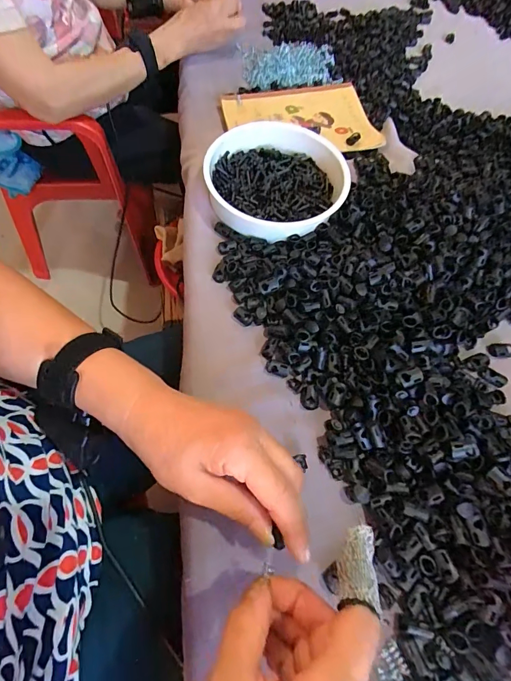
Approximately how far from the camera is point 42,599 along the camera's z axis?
27.2cm

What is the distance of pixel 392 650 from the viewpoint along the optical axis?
0.304 metres

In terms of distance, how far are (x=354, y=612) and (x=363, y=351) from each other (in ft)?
0.635

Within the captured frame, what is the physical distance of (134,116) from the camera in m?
0.598

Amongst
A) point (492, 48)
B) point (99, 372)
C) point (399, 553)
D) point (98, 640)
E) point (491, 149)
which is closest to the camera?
point (99, 372)

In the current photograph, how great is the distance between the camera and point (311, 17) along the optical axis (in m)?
0.608

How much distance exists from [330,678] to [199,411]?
142 mm

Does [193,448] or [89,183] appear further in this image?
[89,183]

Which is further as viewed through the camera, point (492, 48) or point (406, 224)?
point (492, 48)

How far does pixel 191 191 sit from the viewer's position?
439 millimetres

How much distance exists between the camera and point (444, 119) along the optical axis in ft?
1.741

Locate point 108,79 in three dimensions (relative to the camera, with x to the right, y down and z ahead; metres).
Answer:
(-0.206, -0.366, 0.458)

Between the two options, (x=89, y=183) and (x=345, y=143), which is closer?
(x=345, y=143)

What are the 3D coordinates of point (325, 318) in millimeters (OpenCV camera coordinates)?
(65, -25, 375)

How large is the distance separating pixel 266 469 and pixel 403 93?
587 millimetres

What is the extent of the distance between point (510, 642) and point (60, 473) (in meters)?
0.344

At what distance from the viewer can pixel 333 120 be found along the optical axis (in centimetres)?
52.4

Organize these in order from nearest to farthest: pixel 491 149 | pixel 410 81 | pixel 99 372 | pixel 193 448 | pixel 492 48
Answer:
pixel 193 448 < pixel 99 372 < pixel 491 149 < pixel 410 81 < pixel 492 48

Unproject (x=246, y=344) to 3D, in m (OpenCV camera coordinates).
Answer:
(-0.011, 0.000, 0.373)

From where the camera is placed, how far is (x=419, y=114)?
53.3 cm

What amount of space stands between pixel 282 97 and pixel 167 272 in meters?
0.329

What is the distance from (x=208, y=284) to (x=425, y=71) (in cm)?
56.2

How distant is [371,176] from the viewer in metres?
0.454
